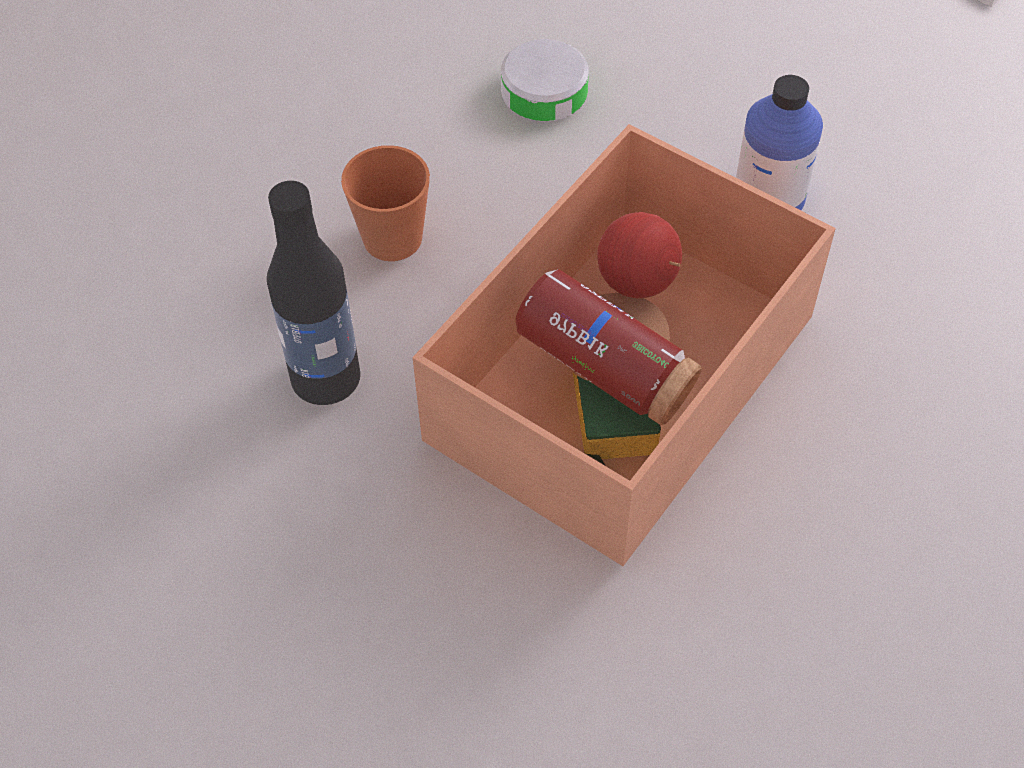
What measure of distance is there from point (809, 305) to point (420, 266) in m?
0.346

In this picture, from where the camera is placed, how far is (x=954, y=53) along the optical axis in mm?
1462

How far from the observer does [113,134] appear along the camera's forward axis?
1410 millimetres

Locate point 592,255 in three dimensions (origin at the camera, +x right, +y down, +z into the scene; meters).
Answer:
(0.073, -0.116, 1.316)

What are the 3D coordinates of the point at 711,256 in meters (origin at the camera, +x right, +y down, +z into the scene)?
(0.177, -0.113, 1.297)

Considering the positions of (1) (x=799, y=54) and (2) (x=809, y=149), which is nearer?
(2) (x=809, y=149)

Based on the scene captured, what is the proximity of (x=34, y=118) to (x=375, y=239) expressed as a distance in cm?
39.3

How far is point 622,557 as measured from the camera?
44.62 inches

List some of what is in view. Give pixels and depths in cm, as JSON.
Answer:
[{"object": "can", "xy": [544, 80], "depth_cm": 139.6}, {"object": "jar", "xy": [606, 346], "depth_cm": 112.6}]

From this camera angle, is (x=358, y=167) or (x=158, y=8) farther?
(x=158, y=8)

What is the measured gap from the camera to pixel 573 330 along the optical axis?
1133 mm

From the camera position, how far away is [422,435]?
1.203 m

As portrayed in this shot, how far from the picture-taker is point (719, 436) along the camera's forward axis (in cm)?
120.4

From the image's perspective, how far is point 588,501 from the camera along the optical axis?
1.101m

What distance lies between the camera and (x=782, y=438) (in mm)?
1209

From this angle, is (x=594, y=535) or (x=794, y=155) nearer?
(x=594, y=535)

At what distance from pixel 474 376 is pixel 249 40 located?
48.9cm

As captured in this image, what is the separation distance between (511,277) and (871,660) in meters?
0.409
